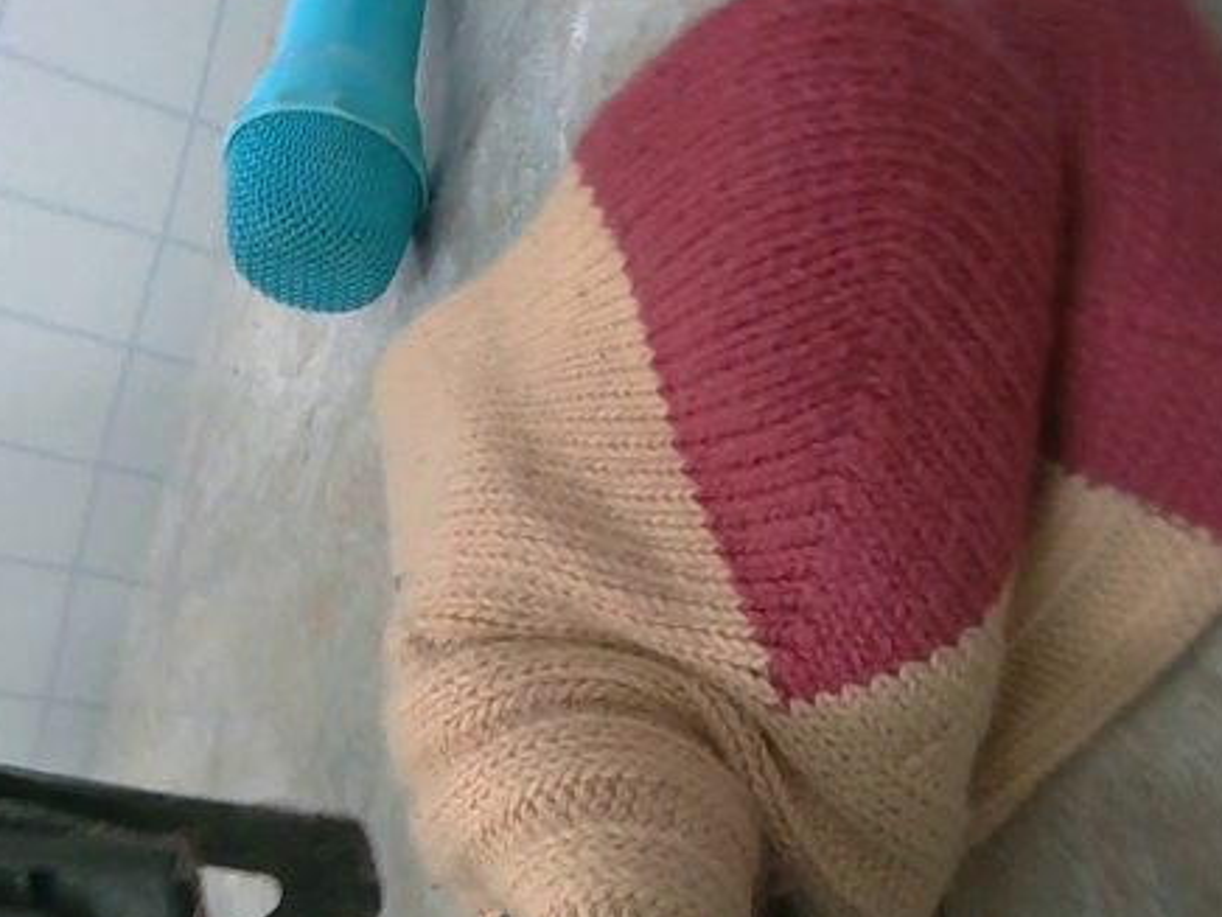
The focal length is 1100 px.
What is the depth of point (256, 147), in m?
0.250
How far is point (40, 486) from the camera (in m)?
0.625
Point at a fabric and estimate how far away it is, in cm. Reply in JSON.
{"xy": [906, 368], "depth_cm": 7.7}
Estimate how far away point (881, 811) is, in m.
0.087
